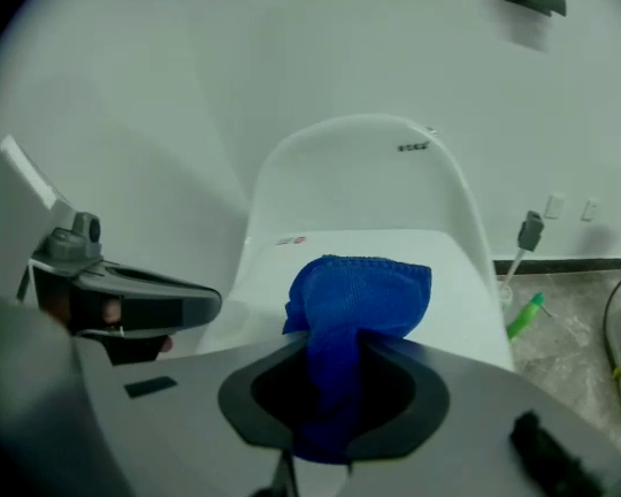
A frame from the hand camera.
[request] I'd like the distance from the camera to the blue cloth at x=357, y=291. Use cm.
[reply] 9 centimeters
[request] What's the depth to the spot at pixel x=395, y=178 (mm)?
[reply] 250 millimeters
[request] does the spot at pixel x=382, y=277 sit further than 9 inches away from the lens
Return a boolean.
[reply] false
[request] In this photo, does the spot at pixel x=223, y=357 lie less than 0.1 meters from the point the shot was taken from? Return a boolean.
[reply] true
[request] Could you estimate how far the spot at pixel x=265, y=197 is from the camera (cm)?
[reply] 34 centimeters
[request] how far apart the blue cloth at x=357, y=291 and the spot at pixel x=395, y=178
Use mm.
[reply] 240 millimeters
